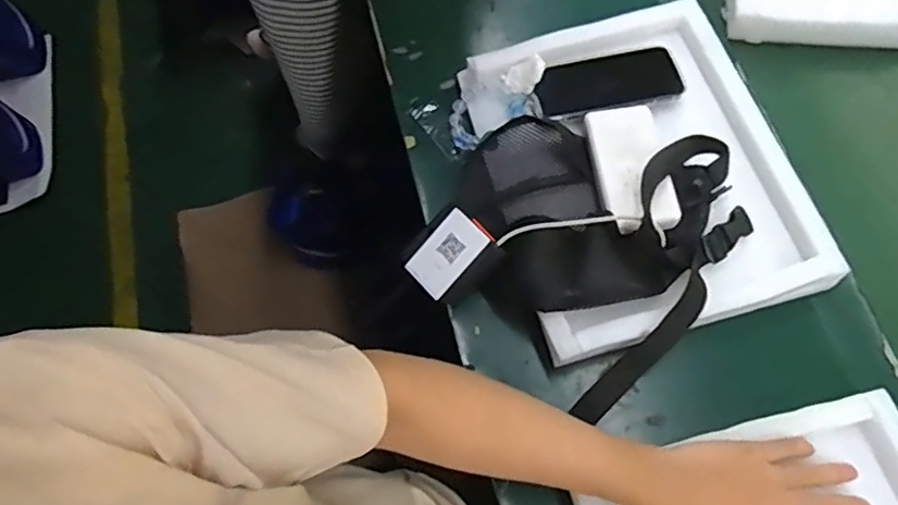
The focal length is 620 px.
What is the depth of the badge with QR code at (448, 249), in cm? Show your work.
Edges: (421, 286), (482, 227)
Physical size ≈ 8.3 cm
Size in the image = sqrt((482 - 421)^2 + (286 - 227)^2) = 85 px
Depth = focal length * physical size / size in the image = 620 * 8.3 / 85 = 60.5 cm
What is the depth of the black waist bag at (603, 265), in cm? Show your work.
Edges: (587, 137), (589, 423)
Physical size ≈ 28.1 cm
Size in the image = sqrt((589 - 587)^2 + (423 - 137)^2) = 286 px
Depth = focal length * physical size / size in the image = 620 * 28.1 / 286 = 60.9 cm
